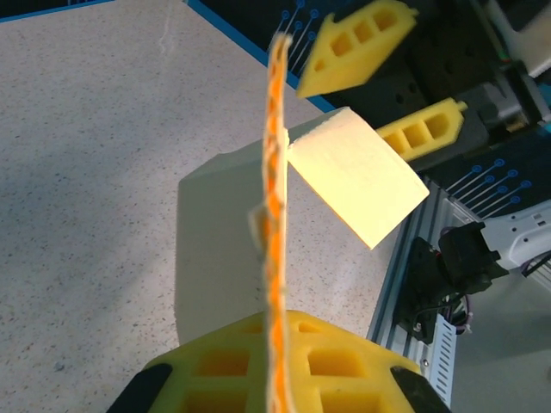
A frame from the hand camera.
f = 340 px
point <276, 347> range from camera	6.9 centimetres
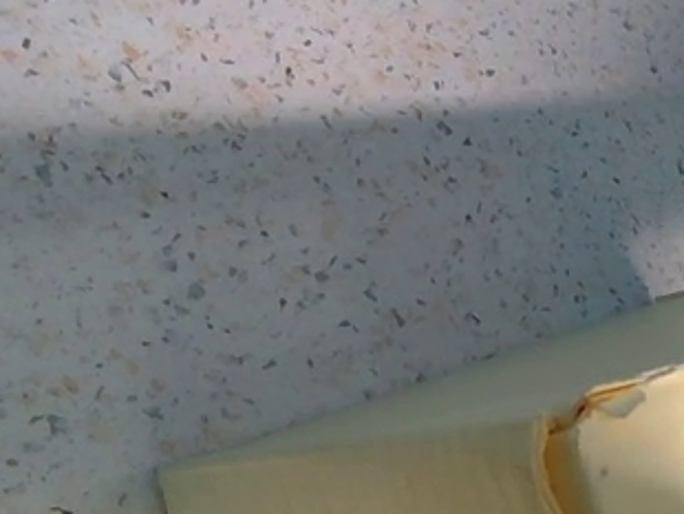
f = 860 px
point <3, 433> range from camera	15.6 centimetres
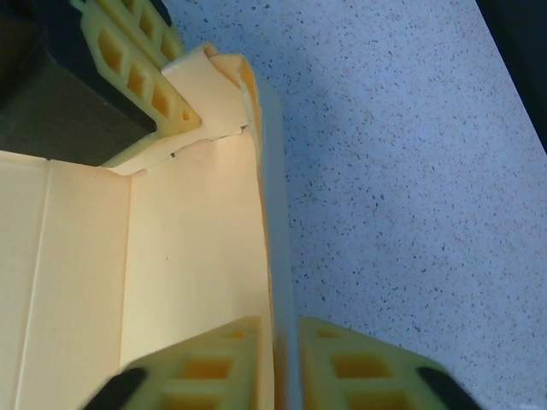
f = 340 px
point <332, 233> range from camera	24.4 centimetres
